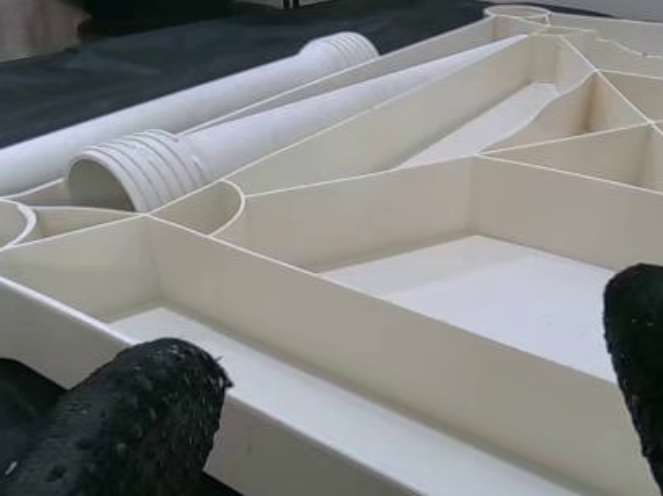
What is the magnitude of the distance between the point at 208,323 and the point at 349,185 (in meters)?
0.07

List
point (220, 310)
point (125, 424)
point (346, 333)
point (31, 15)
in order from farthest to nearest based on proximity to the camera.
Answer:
point (31, 15) > point (220, 310) > point (346, 333) > point (125, 424)

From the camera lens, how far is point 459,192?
26.6 cm

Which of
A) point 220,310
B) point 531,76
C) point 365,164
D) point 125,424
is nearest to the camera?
point 125,424

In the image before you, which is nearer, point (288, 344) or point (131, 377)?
point (131, 377)

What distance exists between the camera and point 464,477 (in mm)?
167

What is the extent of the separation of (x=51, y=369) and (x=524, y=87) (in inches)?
13.54

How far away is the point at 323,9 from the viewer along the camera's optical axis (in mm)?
802

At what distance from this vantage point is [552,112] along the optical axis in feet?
1.07

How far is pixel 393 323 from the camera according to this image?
0.18m

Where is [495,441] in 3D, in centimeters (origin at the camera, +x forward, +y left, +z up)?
(17.4, -4.4, -5.2)

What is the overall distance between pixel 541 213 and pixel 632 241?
0.04 meters

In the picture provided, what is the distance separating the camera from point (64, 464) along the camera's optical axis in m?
0.07

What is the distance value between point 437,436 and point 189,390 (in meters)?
0.11

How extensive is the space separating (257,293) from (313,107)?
140mm

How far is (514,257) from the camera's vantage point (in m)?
0.26

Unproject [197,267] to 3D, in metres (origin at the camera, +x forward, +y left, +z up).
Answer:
(0.221, 0.044, -0.007)

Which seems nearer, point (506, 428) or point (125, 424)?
point (125, 424)

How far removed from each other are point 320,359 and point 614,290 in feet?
0.40

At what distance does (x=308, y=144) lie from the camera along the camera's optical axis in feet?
0.92

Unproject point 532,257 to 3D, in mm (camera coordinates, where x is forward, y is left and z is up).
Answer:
(257, -79, -4)

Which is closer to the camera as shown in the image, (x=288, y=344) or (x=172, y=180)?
(x=288, y=344)

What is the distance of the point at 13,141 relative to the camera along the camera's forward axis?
16.51 inches
